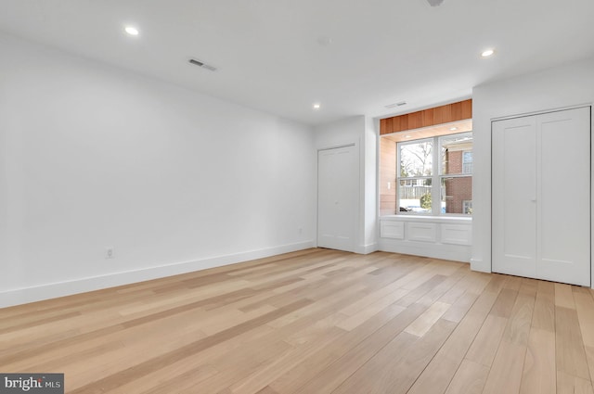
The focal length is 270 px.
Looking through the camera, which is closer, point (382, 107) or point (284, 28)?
point (284, 28)

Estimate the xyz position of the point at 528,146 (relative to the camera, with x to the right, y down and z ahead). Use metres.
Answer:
(3.03, -0.67, 3.54)

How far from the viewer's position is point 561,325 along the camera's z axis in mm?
2213

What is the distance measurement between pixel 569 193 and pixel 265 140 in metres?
4.35

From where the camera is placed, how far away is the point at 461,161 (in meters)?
5.00

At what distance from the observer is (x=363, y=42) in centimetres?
277

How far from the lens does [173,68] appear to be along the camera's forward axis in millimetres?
3318

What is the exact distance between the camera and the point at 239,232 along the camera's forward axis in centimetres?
456

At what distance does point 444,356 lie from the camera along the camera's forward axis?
178cm

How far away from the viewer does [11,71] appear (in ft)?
8.71

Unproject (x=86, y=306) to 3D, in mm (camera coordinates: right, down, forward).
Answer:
(-2027, 1056, 2609)

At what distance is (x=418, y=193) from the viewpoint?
18.3 ft

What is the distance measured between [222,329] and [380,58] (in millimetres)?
3210

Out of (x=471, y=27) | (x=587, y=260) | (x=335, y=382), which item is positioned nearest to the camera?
(x=335, y=382)

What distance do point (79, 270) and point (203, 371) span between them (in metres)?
2.31

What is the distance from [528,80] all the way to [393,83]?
1.68 metres

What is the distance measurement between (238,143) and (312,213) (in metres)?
2.30

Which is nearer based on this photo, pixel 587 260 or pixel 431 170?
pixel 587 260

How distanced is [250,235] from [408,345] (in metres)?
3.25

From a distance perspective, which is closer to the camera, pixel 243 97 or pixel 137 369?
pixel 137 369

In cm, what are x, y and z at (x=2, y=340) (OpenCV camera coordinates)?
(-214, 104, 196)

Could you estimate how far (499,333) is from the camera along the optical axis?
2088 mm

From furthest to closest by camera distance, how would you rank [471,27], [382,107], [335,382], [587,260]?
[382,107], [587,260], [471,27], [335,382]
